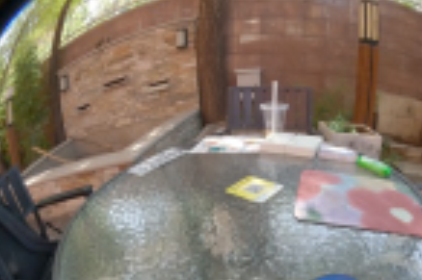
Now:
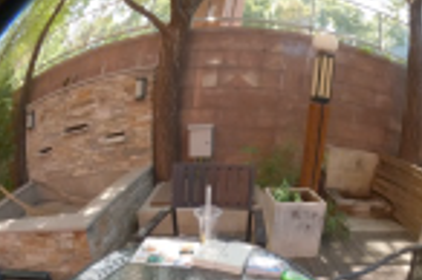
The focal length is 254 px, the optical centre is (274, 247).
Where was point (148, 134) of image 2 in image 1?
[194, 79]
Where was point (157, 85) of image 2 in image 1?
[199, 34]
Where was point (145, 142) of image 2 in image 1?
[191, 87]
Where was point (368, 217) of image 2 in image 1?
[420, 163]
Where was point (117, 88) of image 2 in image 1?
[156, 40]
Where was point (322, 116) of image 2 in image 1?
[372, 58]
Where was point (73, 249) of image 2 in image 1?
hidden
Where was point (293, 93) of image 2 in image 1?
[339, 40]
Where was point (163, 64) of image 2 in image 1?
[203, 15]
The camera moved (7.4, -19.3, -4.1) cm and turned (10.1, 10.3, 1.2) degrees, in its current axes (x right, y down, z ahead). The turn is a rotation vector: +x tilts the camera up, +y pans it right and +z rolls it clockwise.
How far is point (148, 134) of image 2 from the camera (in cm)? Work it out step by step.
In image 1: (194, 79)
Lens distortion: too large to triangulate
Depth by eye ≈ 276.9 cm
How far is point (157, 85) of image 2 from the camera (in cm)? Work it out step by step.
In image 1: (199, 34)
Lens distortion: too large to triangulate
Depth by eye ≈ 237.7 cm
